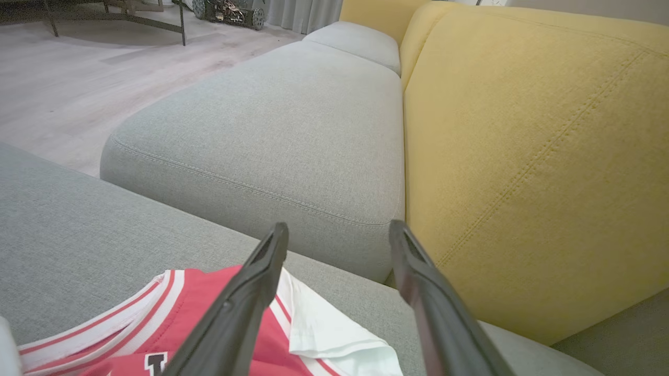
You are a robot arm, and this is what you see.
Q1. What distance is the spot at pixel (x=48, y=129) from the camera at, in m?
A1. roughly 0.862 m

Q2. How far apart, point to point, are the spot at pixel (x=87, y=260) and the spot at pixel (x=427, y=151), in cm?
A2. roughly 55.8 cm

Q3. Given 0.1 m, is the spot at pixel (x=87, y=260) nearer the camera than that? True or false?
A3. false

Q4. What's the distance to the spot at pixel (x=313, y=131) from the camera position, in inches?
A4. roughly 20.7 in

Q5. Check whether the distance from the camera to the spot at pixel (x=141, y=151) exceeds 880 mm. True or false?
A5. false

